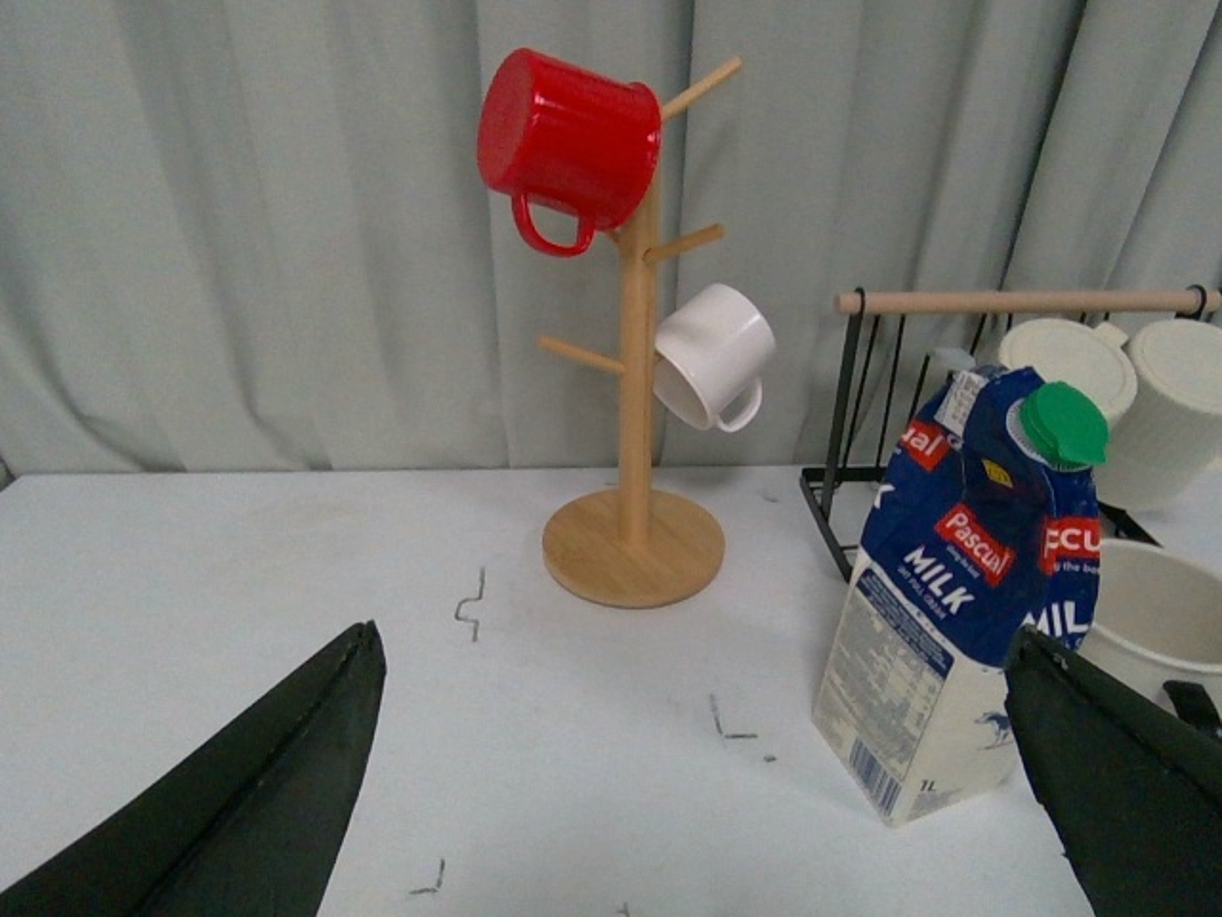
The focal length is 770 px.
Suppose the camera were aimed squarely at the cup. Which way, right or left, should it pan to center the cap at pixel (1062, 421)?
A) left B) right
B
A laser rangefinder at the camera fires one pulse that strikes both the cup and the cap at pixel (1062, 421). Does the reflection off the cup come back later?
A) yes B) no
A
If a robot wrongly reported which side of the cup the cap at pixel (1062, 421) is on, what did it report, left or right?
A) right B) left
B
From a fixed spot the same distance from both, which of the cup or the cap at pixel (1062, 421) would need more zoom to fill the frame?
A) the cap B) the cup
A
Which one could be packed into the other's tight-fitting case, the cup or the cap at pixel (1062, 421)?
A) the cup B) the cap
B
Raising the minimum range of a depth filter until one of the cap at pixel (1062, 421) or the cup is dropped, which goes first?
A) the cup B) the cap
B
